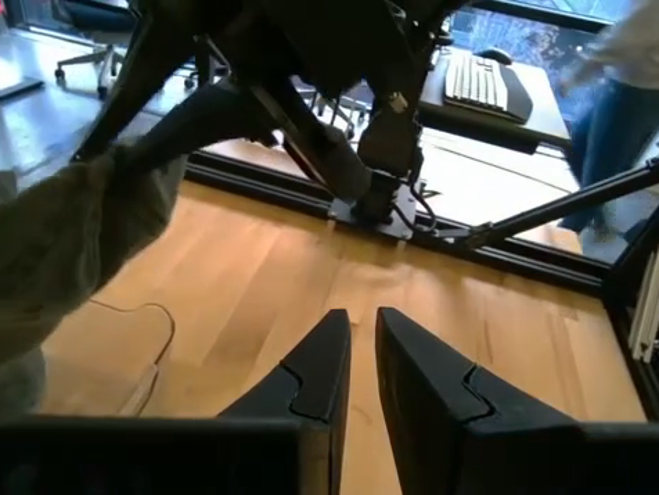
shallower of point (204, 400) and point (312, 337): point (312, 337)
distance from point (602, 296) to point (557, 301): 3.1 inches
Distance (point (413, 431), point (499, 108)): 42.3 inches
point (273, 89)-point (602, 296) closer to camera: point (273, 89)
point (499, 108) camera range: 40.2 inches
